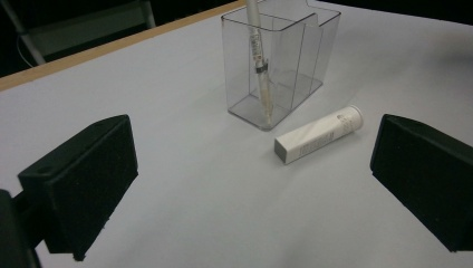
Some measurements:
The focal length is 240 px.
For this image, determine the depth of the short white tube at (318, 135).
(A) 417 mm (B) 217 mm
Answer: B
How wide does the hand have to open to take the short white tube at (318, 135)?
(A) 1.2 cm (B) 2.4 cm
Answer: B
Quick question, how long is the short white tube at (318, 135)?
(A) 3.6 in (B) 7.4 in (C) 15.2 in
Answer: A
